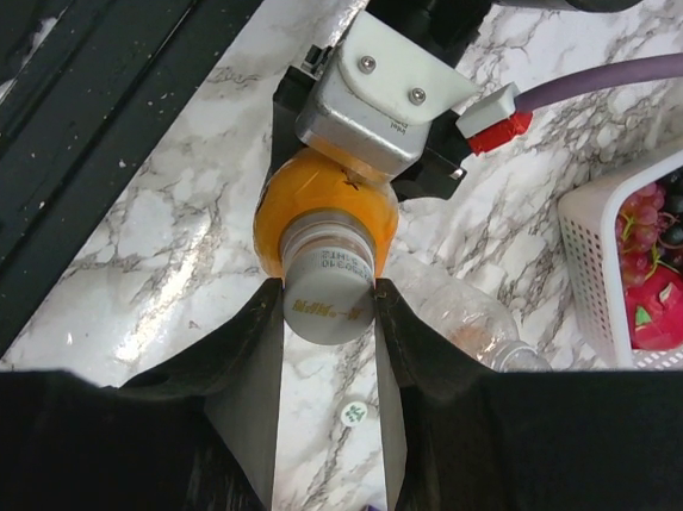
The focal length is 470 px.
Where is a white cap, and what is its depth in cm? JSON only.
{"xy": [329, 279], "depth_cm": 13.8}
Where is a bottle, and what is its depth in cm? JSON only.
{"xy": [324, 222], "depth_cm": 15.7}
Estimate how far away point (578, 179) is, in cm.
51.3
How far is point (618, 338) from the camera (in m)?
0.438
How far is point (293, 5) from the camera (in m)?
0.375
